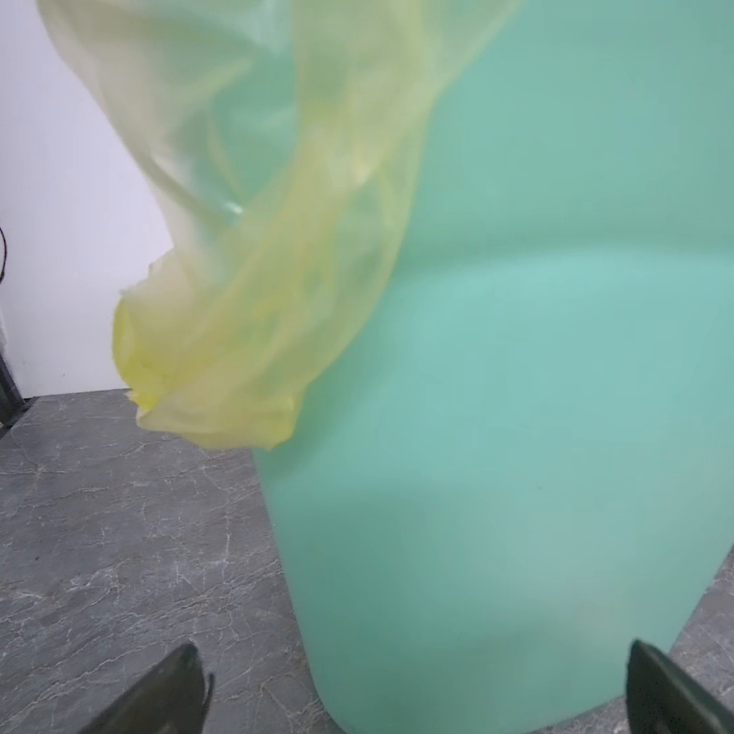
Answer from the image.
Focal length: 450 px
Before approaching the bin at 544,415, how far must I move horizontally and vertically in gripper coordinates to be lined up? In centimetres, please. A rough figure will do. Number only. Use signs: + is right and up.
3, 4

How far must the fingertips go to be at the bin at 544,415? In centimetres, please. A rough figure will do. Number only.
6

